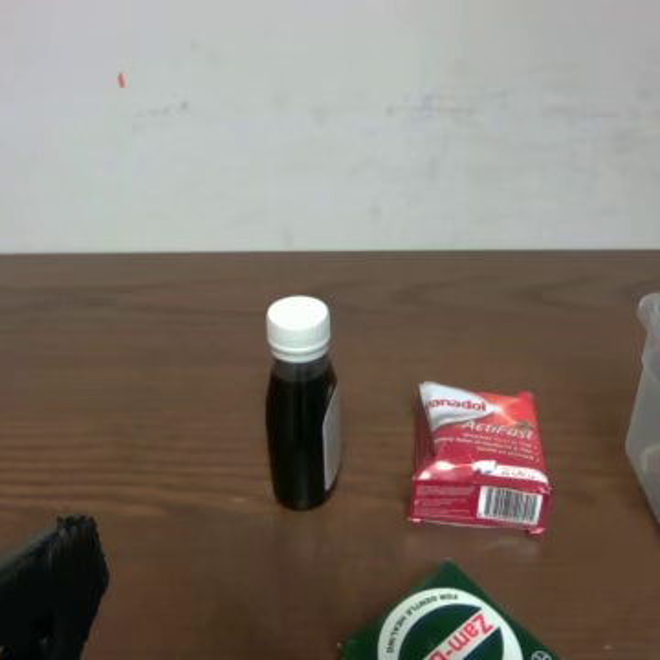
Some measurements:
Input: What gripper opening do I need for the bottle @ <303, 429>? (Unit: mm) No need to be exact.
Output: 35
Input: Tell me how far into the scene the bottle @ <303, 429> sits, measured from the camera. (Unit: mm) No need to be exact.
Output: 293
